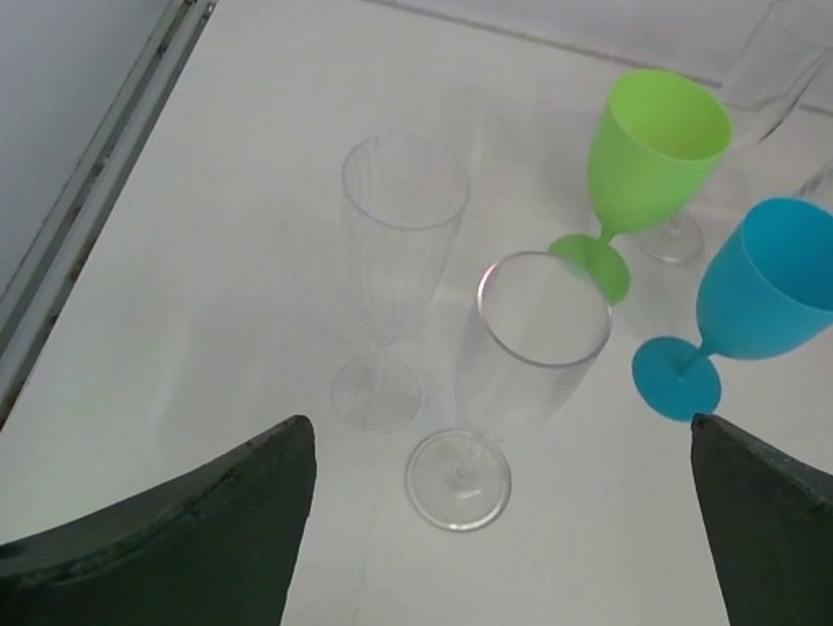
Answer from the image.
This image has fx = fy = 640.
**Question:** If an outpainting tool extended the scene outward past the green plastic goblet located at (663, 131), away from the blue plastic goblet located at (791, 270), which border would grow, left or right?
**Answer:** Left

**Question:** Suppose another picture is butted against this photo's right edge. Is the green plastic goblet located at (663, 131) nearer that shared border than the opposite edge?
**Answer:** Yes

